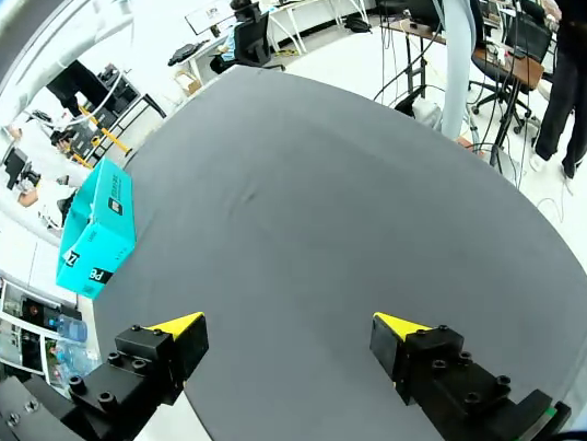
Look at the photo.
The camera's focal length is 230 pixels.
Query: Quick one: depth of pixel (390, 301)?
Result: About 27.1 cm.
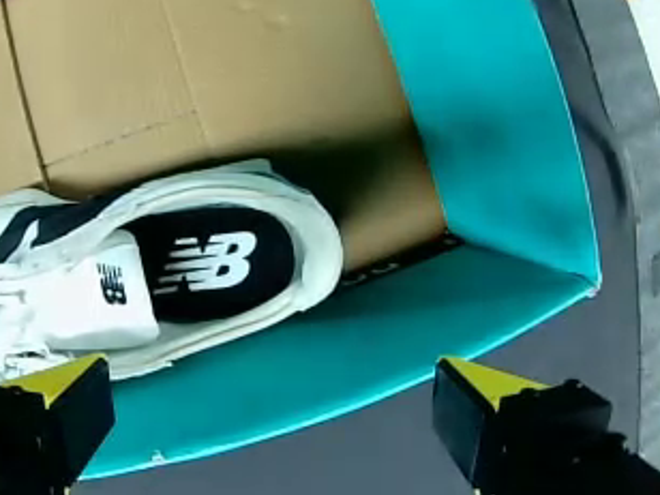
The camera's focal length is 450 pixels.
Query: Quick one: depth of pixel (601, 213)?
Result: About 35.9 cm.
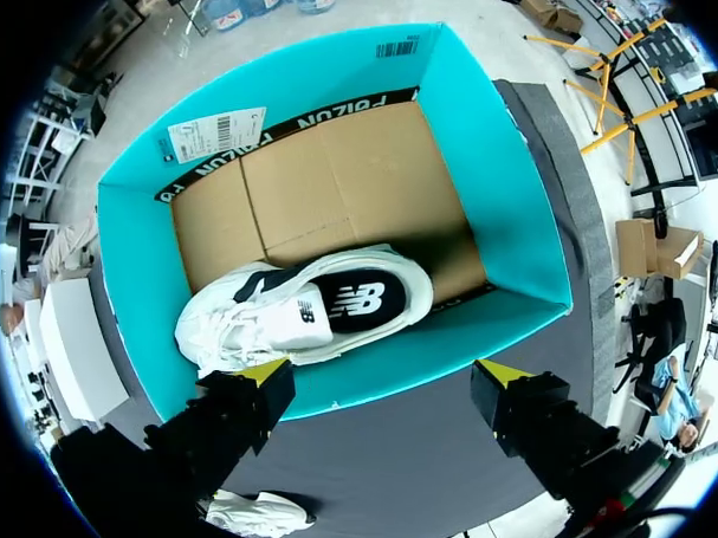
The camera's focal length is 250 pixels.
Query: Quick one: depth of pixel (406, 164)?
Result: About 28.8 cm.
